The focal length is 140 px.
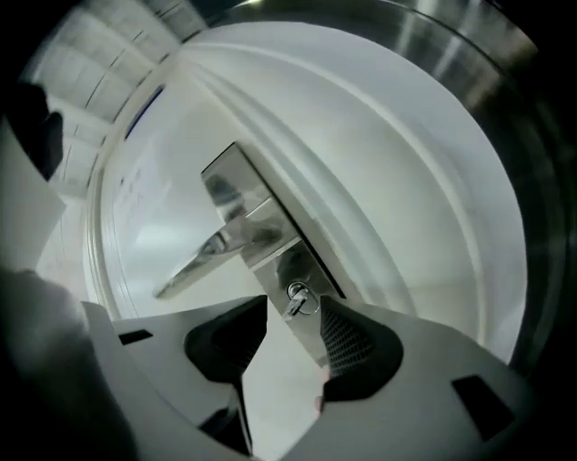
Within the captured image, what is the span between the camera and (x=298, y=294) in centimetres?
12.7

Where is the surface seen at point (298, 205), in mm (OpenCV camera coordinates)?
(11, -26, 138)

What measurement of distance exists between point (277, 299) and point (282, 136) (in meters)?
0.161

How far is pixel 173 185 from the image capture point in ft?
0.600

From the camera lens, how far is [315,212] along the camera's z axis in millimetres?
109

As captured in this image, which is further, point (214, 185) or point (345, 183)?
point (214, 185)

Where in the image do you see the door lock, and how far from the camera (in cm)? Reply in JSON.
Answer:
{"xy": [270, 262], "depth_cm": 13.5}

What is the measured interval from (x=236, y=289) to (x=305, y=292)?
8.5 cm

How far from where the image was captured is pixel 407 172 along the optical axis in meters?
0.086

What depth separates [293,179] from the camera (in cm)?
11.4

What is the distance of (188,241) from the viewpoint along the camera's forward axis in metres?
0.171

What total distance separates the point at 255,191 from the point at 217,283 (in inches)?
4.90

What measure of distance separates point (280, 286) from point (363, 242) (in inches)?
3.48

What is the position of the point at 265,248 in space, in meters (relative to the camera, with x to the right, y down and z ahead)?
(-0.023, 0.018, 0.136)

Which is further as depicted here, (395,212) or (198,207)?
(198,207)

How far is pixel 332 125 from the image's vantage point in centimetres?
9.8

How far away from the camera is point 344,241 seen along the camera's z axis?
10.7cm

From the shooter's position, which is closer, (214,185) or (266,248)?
(266,248)
